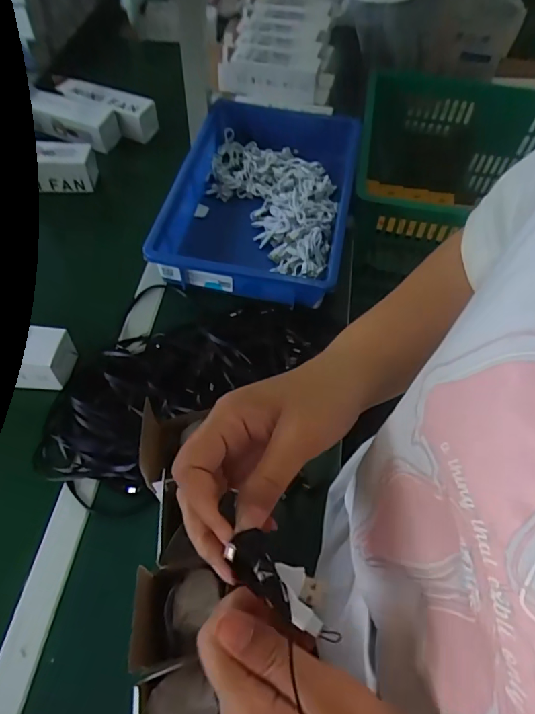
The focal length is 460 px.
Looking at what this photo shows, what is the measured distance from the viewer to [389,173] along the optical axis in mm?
1235

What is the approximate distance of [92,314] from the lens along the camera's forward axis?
1164 mm

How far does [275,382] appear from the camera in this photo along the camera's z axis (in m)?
0.27

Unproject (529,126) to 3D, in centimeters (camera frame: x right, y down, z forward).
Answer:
(63.1, -55.5, 110.9)

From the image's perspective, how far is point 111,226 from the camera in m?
1.17

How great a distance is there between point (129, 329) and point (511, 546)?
636mm

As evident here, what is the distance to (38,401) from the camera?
0.64m

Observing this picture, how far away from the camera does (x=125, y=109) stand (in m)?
0.90

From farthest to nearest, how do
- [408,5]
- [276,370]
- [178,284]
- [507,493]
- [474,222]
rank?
[408,5], [178,284], [276,370], [474,222], [507,493]

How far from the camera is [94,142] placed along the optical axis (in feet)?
3.01

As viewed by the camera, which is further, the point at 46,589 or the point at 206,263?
the point at 206,263

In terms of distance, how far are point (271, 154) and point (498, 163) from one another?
65.9 centimetres

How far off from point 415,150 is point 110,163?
76.3cm

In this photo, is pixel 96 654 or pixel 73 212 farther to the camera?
pixel 73 212

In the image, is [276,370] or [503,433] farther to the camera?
[276,370]

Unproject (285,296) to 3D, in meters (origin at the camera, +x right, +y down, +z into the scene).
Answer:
(0.027, -0.091, 0.689)

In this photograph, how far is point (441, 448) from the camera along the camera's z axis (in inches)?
7.59

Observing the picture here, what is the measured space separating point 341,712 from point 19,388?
0.58 m

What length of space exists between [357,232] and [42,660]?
2.594ft

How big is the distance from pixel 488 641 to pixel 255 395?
147mm

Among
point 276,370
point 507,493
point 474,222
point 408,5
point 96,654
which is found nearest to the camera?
point 507,493

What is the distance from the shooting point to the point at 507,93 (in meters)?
1.04

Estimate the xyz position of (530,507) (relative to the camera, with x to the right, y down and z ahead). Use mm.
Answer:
(89, 51, 156)
